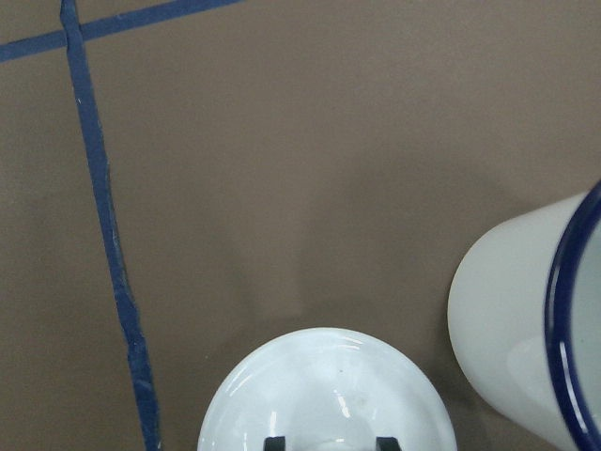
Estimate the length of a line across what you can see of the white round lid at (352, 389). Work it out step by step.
Physical size ≈ 9.5 cm
Edge pixels: (218, 389), (435, 389)
Size in pixels = 435 - 218 = 217 px
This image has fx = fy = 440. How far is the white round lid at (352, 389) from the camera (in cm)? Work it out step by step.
Distance from the camera = focal length · physical size / size in pixels = 440 · 9.5 / 217 = 19.3 cm
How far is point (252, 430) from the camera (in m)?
0.191
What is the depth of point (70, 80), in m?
0.223
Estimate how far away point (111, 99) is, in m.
0.222
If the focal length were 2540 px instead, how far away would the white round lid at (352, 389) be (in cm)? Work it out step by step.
Distance from the camera = focal length · physical size / size in pixels = 2540 · 9.5 / 217 = 111.2 cm
